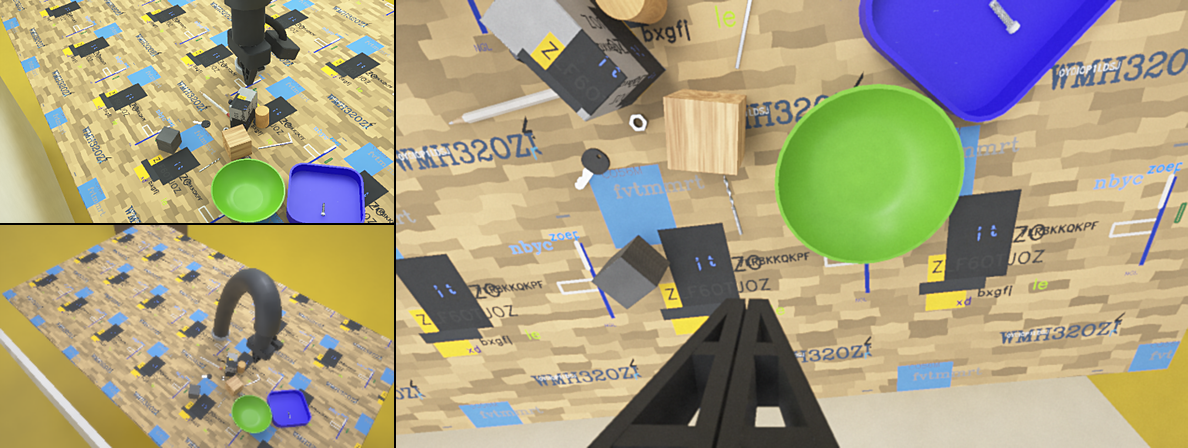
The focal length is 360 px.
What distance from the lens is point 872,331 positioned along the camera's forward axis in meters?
0.420

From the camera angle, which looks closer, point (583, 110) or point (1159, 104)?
point (583, 110)

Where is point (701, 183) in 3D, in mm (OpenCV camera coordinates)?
(-85, -38, 335)

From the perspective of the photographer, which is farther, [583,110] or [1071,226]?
[1071,226]

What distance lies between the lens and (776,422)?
602 millimetres

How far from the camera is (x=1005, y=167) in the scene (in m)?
0.330

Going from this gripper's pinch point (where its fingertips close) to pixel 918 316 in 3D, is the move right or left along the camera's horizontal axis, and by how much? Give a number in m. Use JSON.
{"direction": "right", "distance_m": 0.155}

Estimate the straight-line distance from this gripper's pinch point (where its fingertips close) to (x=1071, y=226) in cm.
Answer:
40.6

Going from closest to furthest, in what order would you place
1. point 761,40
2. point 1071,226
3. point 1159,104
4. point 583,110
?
point 583,110 < point 761,40 < point 1159,104 < point 1071,226

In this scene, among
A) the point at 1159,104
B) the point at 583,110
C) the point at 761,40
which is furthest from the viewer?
the point at 1159,104

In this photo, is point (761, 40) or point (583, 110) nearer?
point (583, 110)

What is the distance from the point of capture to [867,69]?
0.958ft

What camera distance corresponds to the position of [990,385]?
2.018 feet

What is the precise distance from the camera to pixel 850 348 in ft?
1.416

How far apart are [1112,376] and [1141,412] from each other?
0.382 m

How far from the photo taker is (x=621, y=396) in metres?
0.468

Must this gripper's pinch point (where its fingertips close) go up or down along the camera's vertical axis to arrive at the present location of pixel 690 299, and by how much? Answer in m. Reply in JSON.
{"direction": "down", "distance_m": 0.064}

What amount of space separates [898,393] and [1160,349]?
354mm

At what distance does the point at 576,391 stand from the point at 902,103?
51.8 centimetres

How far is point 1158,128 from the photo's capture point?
1.032ft

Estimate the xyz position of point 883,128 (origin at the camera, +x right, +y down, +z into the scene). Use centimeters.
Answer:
(8.0, -8.2, 30.9)

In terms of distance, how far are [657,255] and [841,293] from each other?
0.200m

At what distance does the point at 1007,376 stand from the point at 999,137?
0.320 m

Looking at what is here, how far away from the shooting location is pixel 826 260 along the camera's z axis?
375 millimetres

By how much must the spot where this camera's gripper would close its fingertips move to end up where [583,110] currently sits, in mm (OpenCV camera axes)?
(-125, -94, 153)

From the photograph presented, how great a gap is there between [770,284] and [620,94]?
23.4cm

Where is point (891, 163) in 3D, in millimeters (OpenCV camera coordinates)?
(91, -55, 324)
